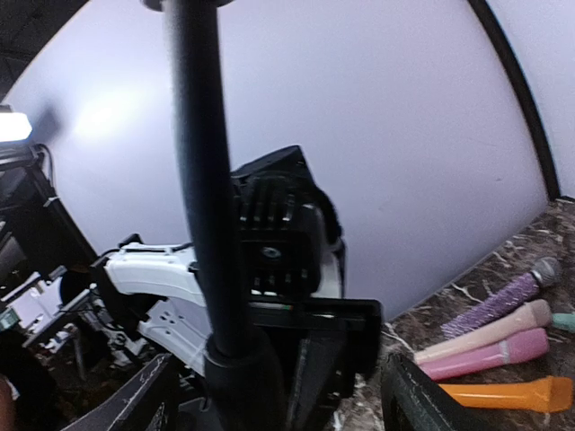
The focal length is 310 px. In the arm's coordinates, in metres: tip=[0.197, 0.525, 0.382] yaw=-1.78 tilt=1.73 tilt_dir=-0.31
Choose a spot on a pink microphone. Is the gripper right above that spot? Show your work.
Pink microphone: at (524, 346)
Spot straight below the gripper: (280, 373)
Offset right in the image ≈ 0.195 m
Offset up in the image ≈ 0.174 m
Image right, in the arm's axes = (cos(yaw), sin(yaw)) = (cos(-1.78), sin(-1.78)) = (-0.208, -0.978)
Image up, in the arm's axes = (-sin(yaw), cos(yaw)) = (0.978, -0.208)
Move = offset right * image right + offset up * image up = 0.195 * (-0.208, -0.978) + 0.174 * (0.978, -0.208) = (0.130, -0.227) m
New position = tip + move = (0.197, 0.525) + (0.130, -0.227) = (0.327, 0.298) m
Distance to move = sqrt(0.130^2 + (-0.227)^2) = 0.262 m
Lined up (within 0.02 m)? 0.262 >= 0.02, so no
